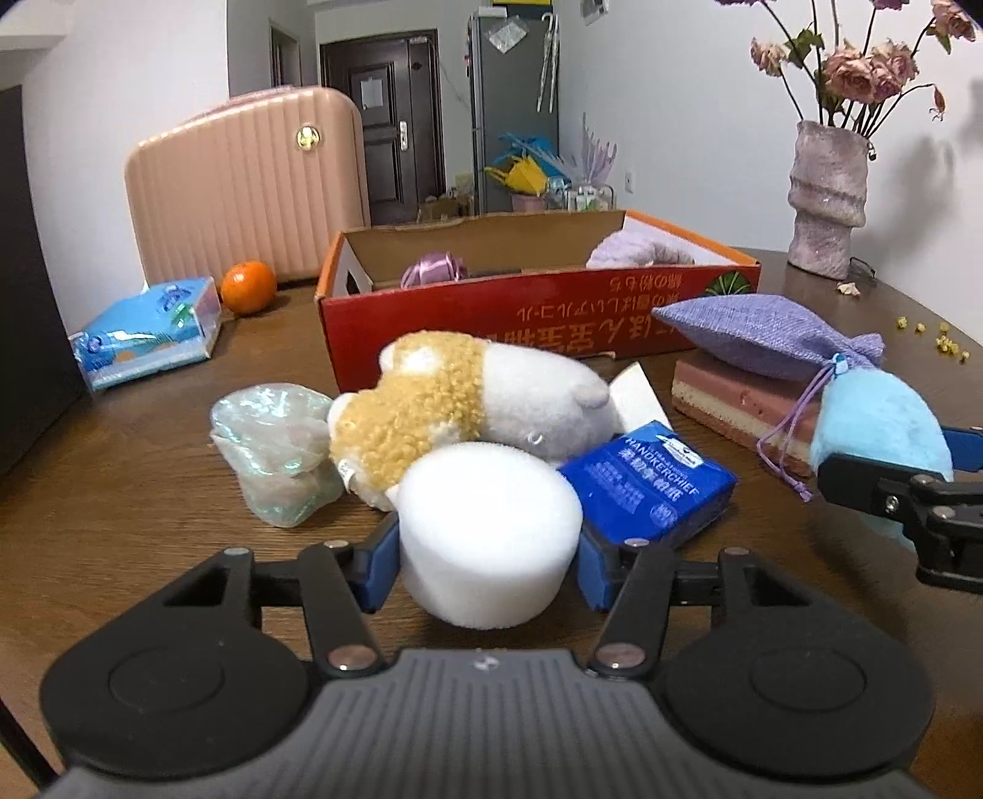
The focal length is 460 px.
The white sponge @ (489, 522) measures 5 cm across.
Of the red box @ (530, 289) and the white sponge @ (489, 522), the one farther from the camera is the red box.
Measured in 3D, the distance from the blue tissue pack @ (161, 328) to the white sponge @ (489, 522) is 36 cm.
